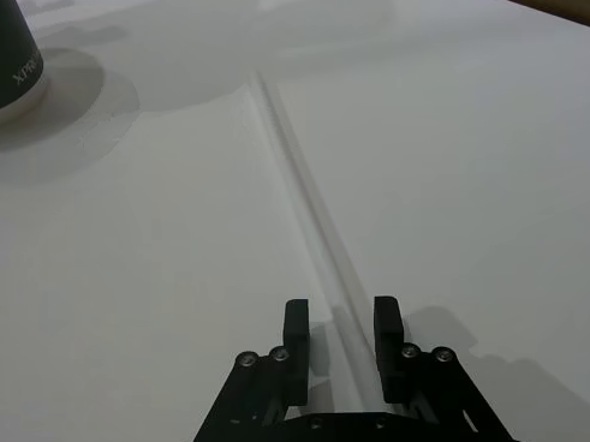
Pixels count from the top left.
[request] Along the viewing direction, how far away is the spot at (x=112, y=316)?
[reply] Approximately 19.2 cm.
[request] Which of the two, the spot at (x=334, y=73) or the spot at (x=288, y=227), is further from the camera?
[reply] The spot at (x=334, y=73) is the more distant one.
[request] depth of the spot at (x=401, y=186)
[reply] 21.9 cm.
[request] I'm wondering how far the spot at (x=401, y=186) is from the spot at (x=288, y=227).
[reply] It's about 5.6 cm.
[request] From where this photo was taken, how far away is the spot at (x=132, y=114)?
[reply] Roughly 26.6 cm.
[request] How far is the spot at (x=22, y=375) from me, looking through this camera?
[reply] Somewhere near 18.1 cm.
